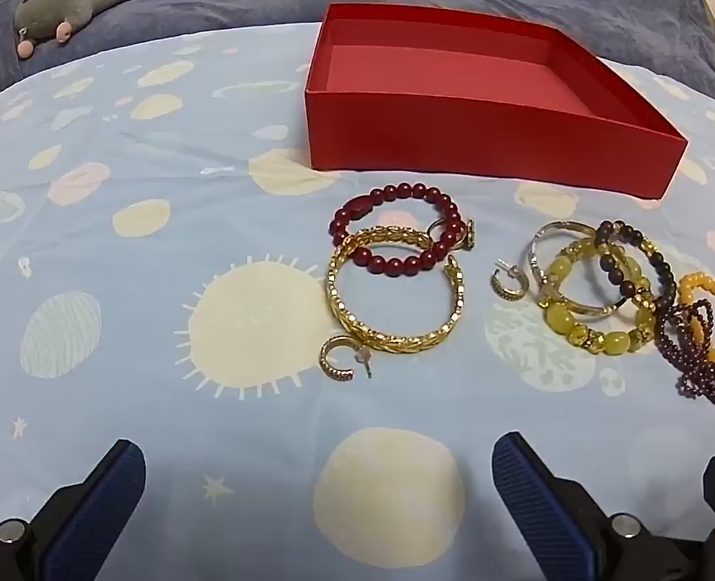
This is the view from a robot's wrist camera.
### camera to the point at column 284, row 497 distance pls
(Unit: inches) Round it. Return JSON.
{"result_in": 5}

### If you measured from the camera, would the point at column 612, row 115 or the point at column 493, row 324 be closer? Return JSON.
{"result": "point at column 493, row 324"}

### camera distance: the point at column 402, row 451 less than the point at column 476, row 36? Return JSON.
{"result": true}

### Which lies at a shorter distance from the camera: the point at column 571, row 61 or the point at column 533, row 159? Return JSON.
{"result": "point at column 533, row 159"}

